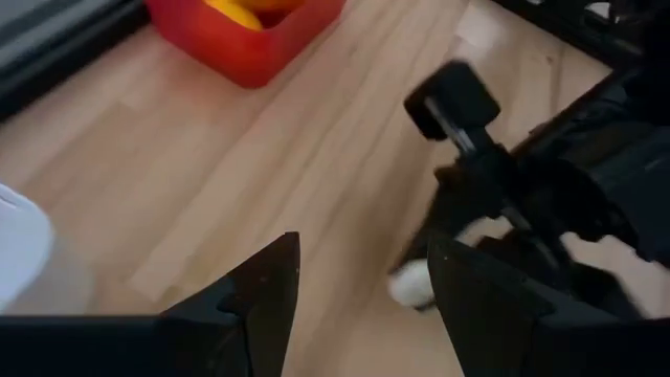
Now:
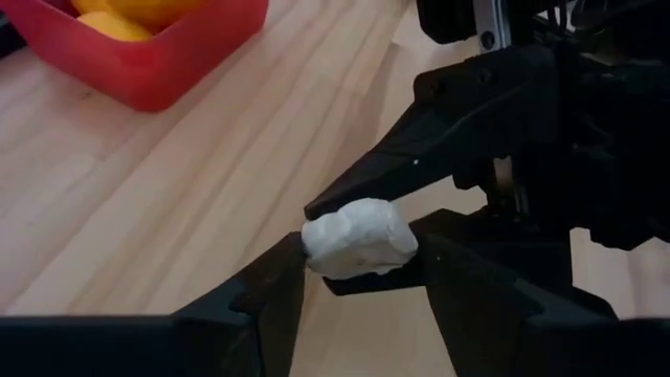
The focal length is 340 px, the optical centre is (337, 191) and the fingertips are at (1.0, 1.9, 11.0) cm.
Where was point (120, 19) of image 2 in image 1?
[238, 7]
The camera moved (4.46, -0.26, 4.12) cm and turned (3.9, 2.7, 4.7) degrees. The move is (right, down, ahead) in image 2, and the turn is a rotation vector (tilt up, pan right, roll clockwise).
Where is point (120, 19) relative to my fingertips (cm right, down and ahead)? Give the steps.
In image 1: (238, 7)
Lens distortion: small
Corrected for the turn = (238, 7) rotated by (-3.9, -2.7, -4.7) degrees = (210, 42)
Parallax in x = 210 - 120 = 90 px
Pixels from centre = 210 - 337 = -127 px
Depth = (focal length × move right - pixels from centre × move ahead) / parallax = (340 × 4.46 - (-127) × 4.12) / 90 = (1516.4 - (-523.24)) / 90 = 2039.64 / 90 = 22.7 cm
Right of the camera ≈ -14.7 cm
Down from the camera ≈ -11.7 cm
Offset = (right, down, depth) - fingertips = (-14.7, -11.7, 22.7) - (1.0, 1.9, 11.0) = (-15.7, -13.6, 11.7) cm
Between the fingers? no
